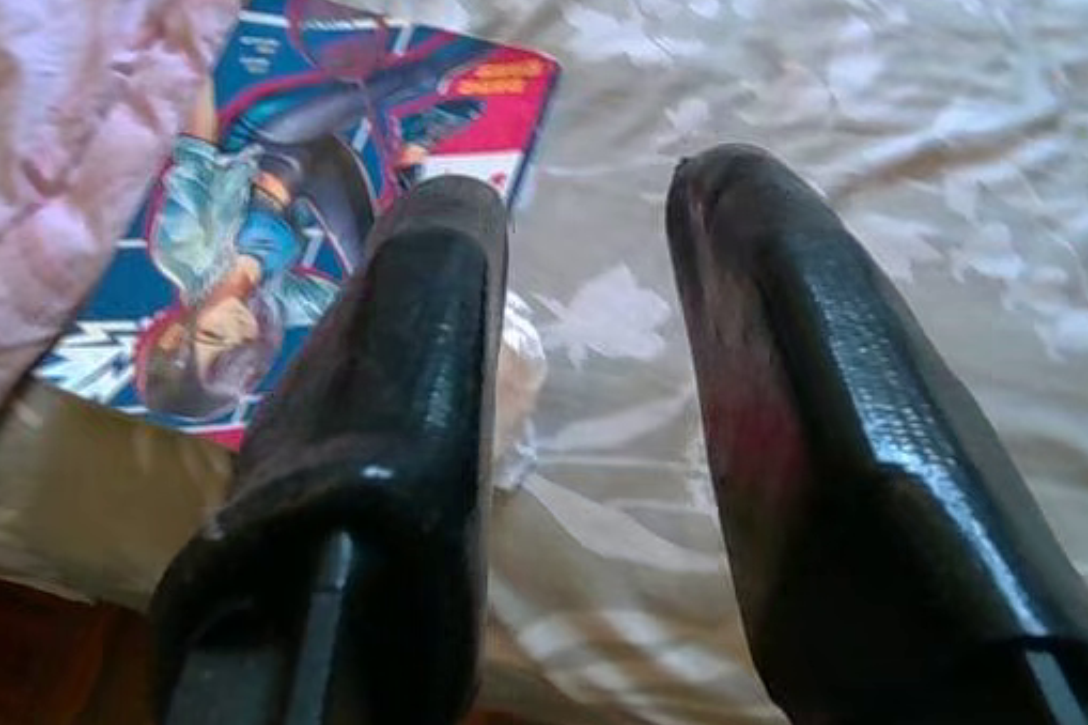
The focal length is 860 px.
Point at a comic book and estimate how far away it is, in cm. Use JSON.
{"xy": [332, 105], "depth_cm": 39.1}
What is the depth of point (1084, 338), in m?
0.359
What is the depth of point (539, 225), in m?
0.380
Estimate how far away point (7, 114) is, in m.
0.383
